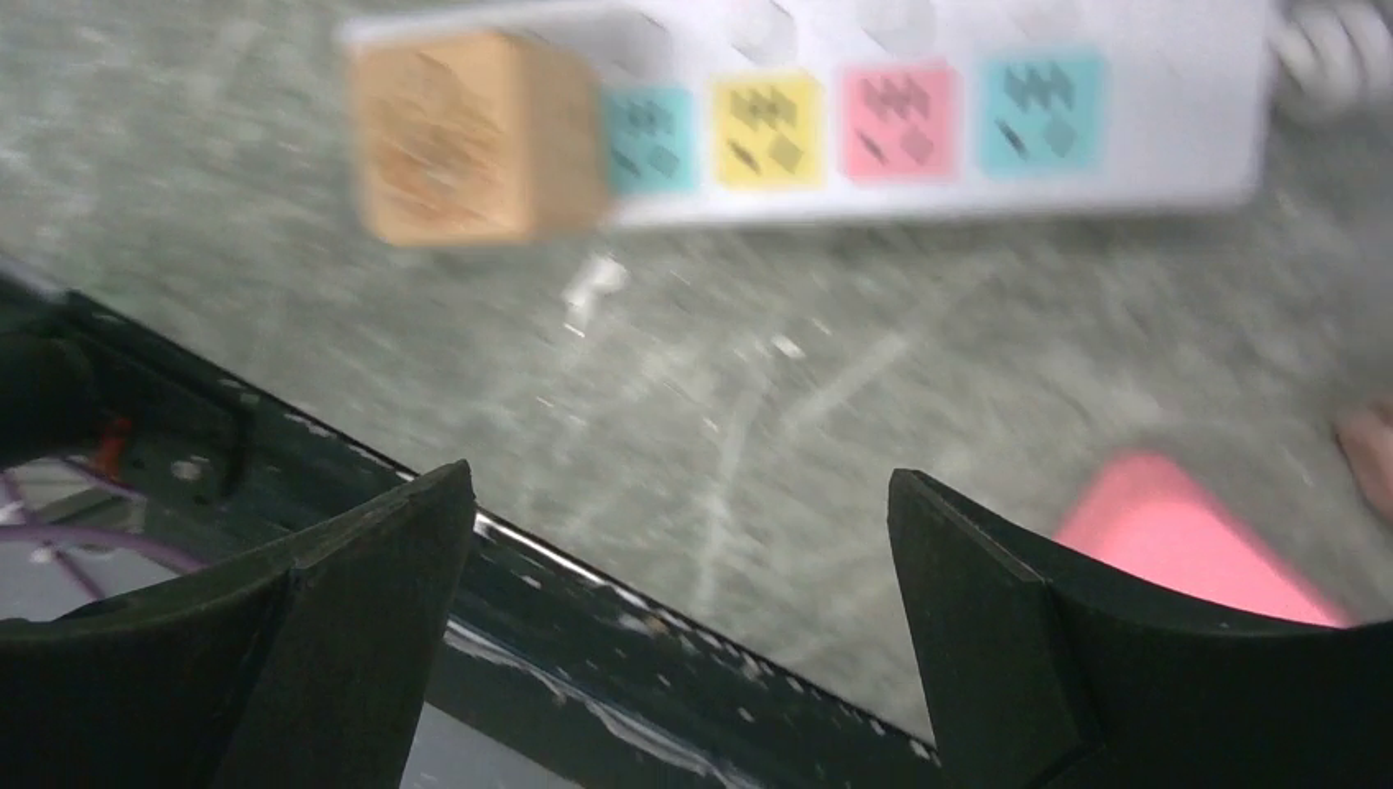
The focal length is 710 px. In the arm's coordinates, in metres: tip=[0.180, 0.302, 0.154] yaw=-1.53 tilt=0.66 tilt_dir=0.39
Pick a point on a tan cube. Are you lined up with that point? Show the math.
Tan cube: at (477, 102)
Spot straight below the gripper: (790, 351)
Gap right in the picture ≈ -0.073 m
Gap up in the picture ≈ 0.083 m
Picture right, in the arm's axes = (cos(yaw), sin(yaw)) = (cos(-1.53), sin(-1.53)) = (0.041, -0.999)
Picture up, in the arm's axes = (-sin(yaw), cos(yaw)) = (0.999, 0.041)
Move = gap right × picture right + gap up × picture up = -0.073 × (0.041, -0.999) + 0.083 × (0.999, 0.041) = (0.080, 0.076) m
Goal = tip + move = (0.180, 0.302) + (0.080, 0.076) = (0.260, 0.378) m
Distance to move = √(0.080² + 0.076²) = 0.110 m
Lined up (within 0.02 m)? 0.110 ≥ 0.02, so no
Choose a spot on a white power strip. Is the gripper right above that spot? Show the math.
White power strip: at (805, 110)
Spot straight below the gripper: (790, 351)
Gap right in the picture ≈ 0.007 m
Gap up in the picture ≈ 0.085 m
Picture right, in the arm's axes = (cos(yaw), sin(yaw)) = (cos(-1.53), sin(-1.53)) = (0.041, -0.999)
Picture up, in the arm's axes = (-sin(yaw), cos(yaw)) = (0.999, 0.041)
Move = gap right × picture right + gap up × picture up = 0.007 × (0.041, -0.999) + 0.085 × (0.999, 0.041) = (0.085, -0.004) m
Goal = tip + move = (0.180, 0.302) + (0.085, -0.004) = (0.265, 0.298) m
Distance to move = √(0.085² + (-0.004)²) = 0.085 m
Lined up (within 0.02 m)? 0.085 ≥ 0.02, so no
